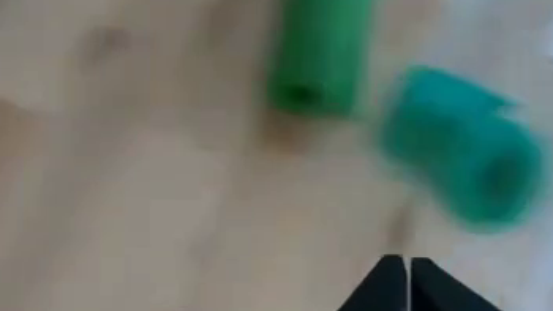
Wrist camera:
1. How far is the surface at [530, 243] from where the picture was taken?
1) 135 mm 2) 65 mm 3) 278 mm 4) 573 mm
3
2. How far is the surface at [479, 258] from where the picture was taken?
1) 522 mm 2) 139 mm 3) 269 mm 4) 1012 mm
3
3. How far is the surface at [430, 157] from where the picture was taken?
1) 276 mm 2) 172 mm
1
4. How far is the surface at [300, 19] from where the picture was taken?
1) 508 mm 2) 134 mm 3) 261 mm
3
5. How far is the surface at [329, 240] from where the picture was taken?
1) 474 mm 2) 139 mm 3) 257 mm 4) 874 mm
3
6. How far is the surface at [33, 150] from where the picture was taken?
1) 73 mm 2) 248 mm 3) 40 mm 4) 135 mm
2
